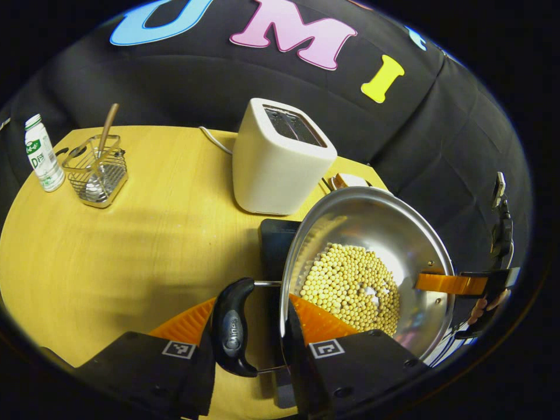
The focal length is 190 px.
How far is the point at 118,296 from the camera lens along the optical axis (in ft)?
0.48

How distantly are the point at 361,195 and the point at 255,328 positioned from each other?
22.9 centimetres

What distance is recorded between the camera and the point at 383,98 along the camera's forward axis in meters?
0.58

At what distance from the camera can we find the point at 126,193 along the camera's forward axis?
24.5 centimetres

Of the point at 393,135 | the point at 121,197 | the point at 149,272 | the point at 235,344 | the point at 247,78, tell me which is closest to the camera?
the point at 235,344

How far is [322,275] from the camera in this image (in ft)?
0.62

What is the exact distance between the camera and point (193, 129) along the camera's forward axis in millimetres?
445

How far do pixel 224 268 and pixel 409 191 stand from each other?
3.115ft

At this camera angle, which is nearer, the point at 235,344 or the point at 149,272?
the point at 235,344

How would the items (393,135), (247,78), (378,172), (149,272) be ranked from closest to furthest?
(149,272) < (247,78) < (393,135) < (378,172)

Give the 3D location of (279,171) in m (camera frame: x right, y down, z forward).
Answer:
(0.000, -0.059, 0.251)

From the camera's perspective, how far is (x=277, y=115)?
1.017 feet

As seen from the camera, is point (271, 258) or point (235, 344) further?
point (271, 258)

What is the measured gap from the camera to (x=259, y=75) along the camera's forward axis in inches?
16.80

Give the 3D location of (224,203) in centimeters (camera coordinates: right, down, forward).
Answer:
(-9.8, -1.4, 32.0)

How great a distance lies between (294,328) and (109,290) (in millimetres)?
241

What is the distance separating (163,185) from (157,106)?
370mm

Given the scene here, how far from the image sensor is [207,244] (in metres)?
0.26

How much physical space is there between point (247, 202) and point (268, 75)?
1.558ft

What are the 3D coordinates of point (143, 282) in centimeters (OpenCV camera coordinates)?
(-17.4, 11.0, 17.8)

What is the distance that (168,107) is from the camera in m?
0.42

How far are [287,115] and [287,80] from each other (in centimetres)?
29.6

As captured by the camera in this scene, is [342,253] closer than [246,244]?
Yes
